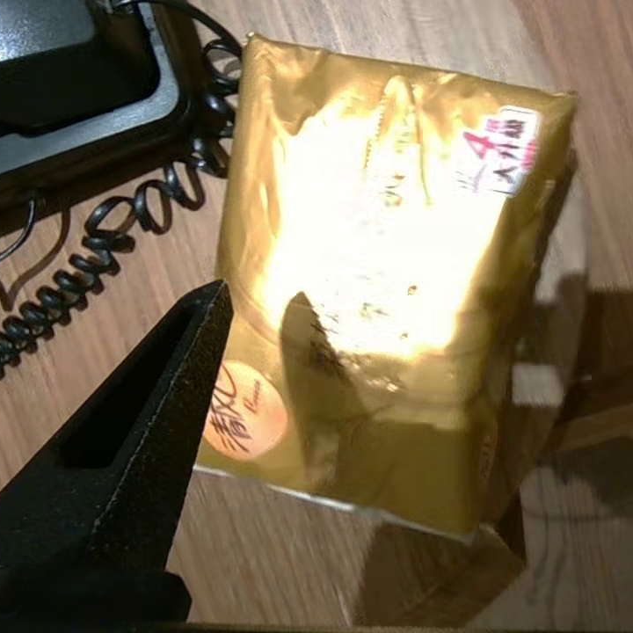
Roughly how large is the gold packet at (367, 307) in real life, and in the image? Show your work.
True size ~ 12.6 cm
Edge pixels: (331, 503), (412, 66)
Size in pixels = sqrt((412 - 331)**2 + (503 - 66)**2) = 444 px
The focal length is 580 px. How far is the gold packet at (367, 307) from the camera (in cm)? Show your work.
Distance from the camera = focal length * true size / size in pixels = 580 * 12.6 / 444 = 16.5 cm
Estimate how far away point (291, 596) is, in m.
0.26
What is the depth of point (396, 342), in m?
0.16
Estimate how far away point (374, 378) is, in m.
0.16
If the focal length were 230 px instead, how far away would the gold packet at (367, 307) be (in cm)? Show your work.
Distance from the camera = focal length * true size / size in pixels = 230 * 12.6 / 444 = 6.5 cm
